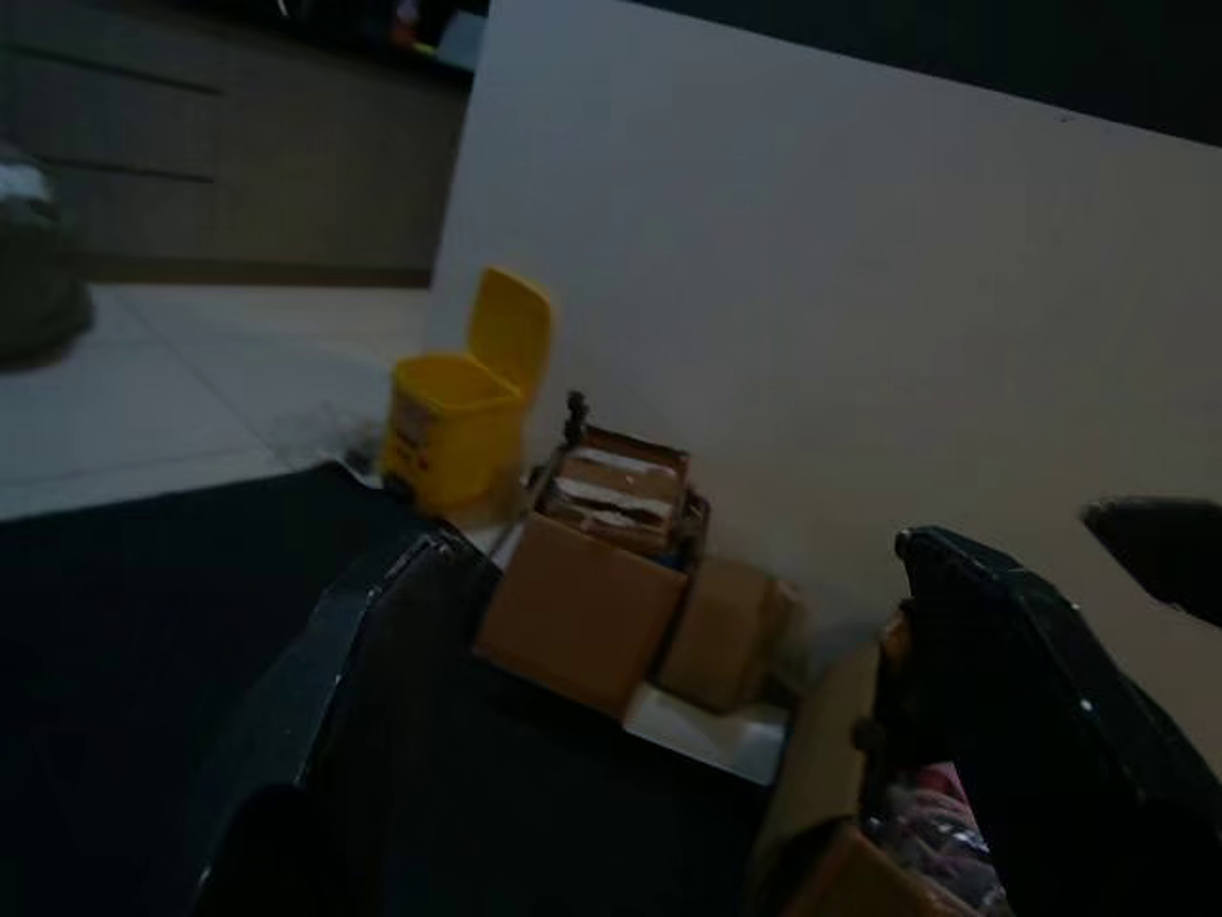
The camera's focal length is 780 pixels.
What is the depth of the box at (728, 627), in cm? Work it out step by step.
True size ≈ 20.9 cm
Edge pixels: (697, 704), (753, 568)
Apparent size = √((753 - 697)² + (704 - 568)²) = 147 px
Depth = focal length × true size / apparent size = 780 × 20.9 / 147 = 110.9 cm
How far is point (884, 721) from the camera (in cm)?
97.4
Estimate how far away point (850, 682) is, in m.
1.006
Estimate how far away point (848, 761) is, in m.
0.880
